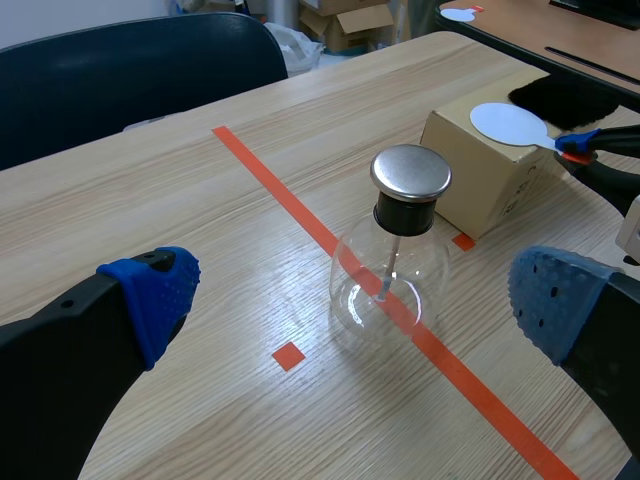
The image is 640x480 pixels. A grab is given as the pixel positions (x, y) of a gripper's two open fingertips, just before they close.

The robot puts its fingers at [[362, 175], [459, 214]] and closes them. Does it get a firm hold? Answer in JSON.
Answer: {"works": true}

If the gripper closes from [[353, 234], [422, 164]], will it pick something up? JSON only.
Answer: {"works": true}

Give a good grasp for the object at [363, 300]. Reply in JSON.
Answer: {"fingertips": [[352, 187], [452, 225]]}

